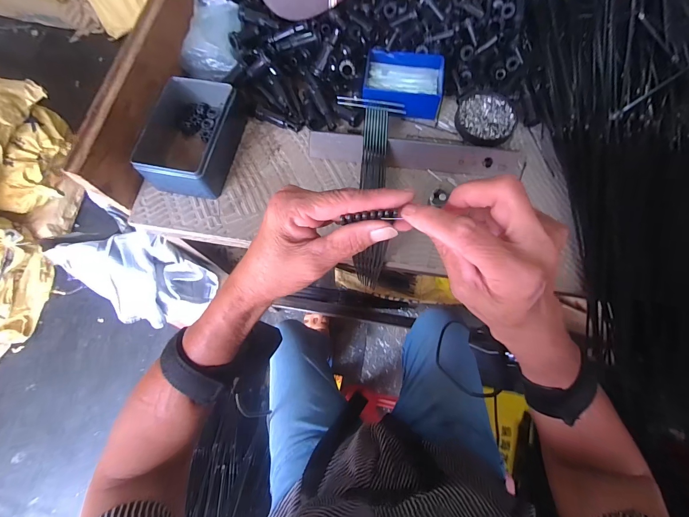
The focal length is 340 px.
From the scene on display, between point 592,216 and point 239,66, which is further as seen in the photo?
point 239,66

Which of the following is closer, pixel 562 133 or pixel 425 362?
pixel 562 133

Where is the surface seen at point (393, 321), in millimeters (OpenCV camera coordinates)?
(174, 221, 1187)

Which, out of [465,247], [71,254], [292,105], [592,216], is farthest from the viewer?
[71,254]

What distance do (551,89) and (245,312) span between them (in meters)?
0.499

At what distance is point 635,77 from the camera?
0.422 metres

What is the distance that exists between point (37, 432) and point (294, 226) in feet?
4.746

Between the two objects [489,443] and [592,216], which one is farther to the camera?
[489,443]

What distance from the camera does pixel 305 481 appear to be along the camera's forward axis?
1.415 ft

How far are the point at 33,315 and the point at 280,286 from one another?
1436 millimetres

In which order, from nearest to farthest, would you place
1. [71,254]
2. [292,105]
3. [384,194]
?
[384,194] < [292,105] < [71,254]

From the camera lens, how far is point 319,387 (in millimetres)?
609

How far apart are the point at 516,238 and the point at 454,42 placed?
44.1 cm

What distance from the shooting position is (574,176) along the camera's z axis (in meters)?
0.441

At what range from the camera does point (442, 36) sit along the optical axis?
0.490 metres

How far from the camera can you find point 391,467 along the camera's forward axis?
406 mm

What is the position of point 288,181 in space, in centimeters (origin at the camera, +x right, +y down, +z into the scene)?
(-8.0, -10.9, 47.8)

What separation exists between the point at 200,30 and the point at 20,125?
1006 mm

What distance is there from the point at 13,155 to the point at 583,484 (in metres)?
1.556

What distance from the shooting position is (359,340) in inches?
45.77

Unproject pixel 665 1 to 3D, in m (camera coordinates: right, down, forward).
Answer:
(0.413, -0.331, 0.434)

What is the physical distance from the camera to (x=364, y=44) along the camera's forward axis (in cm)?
49.8

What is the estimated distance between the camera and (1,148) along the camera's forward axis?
1020 mm
